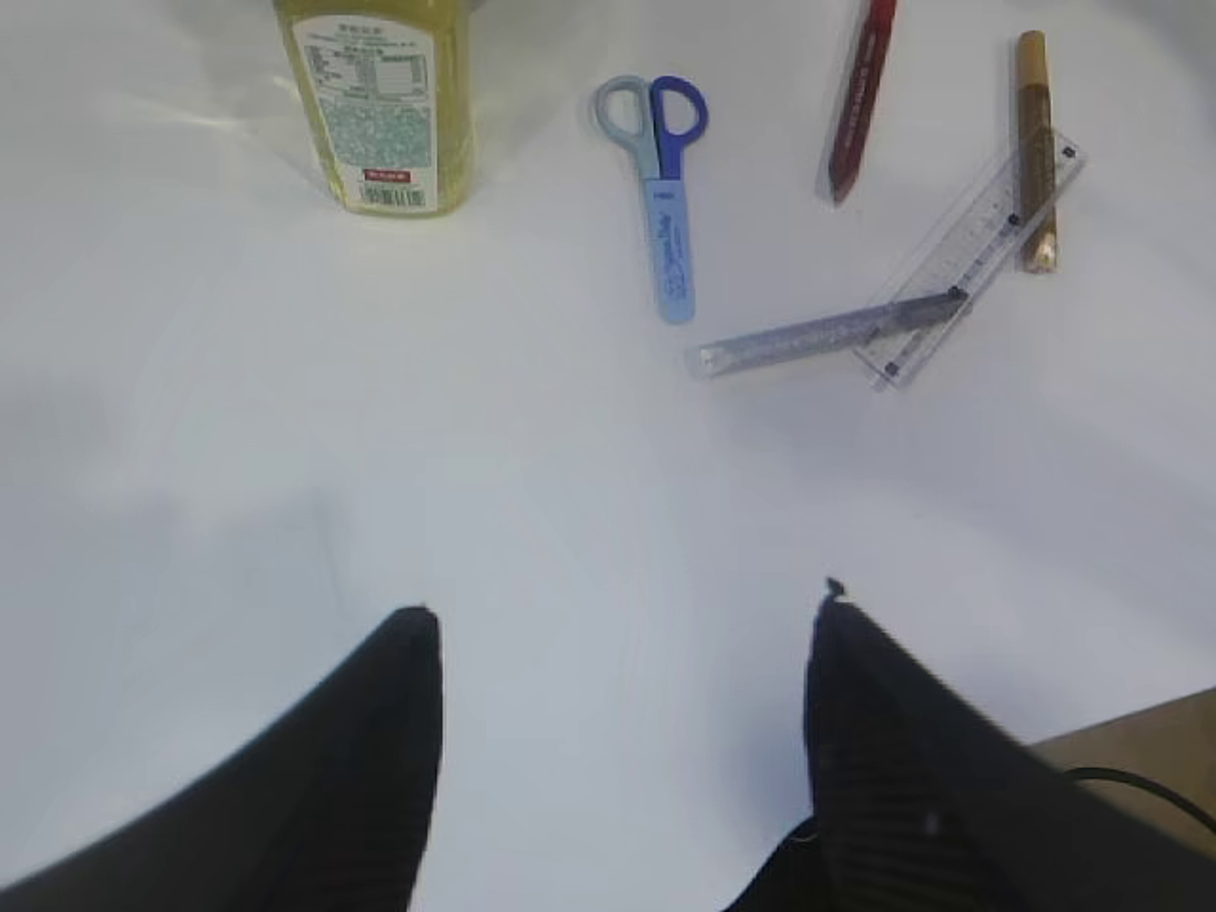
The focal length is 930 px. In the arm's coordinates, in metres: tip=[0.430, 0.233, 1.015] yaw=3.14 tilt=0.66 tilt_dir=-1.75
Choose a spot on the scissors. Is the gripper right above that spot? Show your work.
Scissors: at (656, 151)
Where the gripper would land: (525, 684)
Offset right in the image ≈ 0.053 m
Offset up in the image ≈ 0.237 m
Image right, in the arm's axes = (cos(yaw), sin(yaw)) = (cos(3.14), sin(3.14)) = (-1.000, 0.002)
Image up, in the arm's axes = (-sin(yaw), cos(yaw)) = (-0.002, -1.000)
Move = offset right × image right + offset up × image up = 0.053 × (-1.000, 0.002) + 0.237 × (-0.002, -1.000) = (-0.053, -0.237) m
Goal = tip + move = (0.430, 0.233) + (-0.053, -0.237) = (0.377, -0.004) m
Length of the move = √((-0.053)² + (-0.237)²) = 0.243 m
Lined up (within 0.02 m)? 0.243 ≥ 0.02, so no
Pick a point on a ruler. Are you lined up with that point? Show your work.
Ruler: at (897, 333)
Where the gripper would land: (525, 684)
Offset right in the image ≈ 0.161 m
Offset up in the image ≈ 0.152 m
Image right, in the arm's axes = (cos(yaw), sin(yaw)) = (cos(3.14), sin(3.14)) = (-1.000, 0.002)
Image up, in the arm's axes = (-sin(yaw), cos(yaw)) = (-0.002, -1.000)
Move = offset right × image right + offset up × image up = 0.161 × (-1.000, 0.002) + 0.152 × (-0.002, -1.000) = (-0.161, -0.152) m
Goal = tip + move = (0.430, 0.233) + (-0.161, -0.152) = (0.269, 0.081) m
Length of the move = √((-0.161)² + (-0.152)²) = 0.221 m
Lined up (within 0.02 m)? 0.221 ≥ 0.02, so no
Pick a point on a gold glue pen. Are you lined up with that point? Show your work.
Gold glue pen: at (1040, 255)
Where the gripper would land: (525, 684)
Offset right in the image ≈ 0.232 m
Offset up in the image ≈ 0.194 m
Image right, in the arm's axes = (cos(yaw), sin(yaw)) = (cos(3.14), sin(3.14)) = (-1.000, 0.002)
Image up, in the arm's axes = (-sin(yaw), cos(yaw)) = (-0.002, -1.000)
Move = offset right × image right + offset up × image up = 0.232 × (-1.000, 0.002) + 0.194 × (-0.002, -1.000) = (-0.232, -0.194) m
Goal = tip + move = (0.430, 0.233) + (-0.232, -0.194) = (0.198, 0.039) m
Length of the move = √((-0.232)² + (-0.194)²) = 0.302 m
Lined up (within 0.02 m)? 0.302 ≥ 0.02, so no
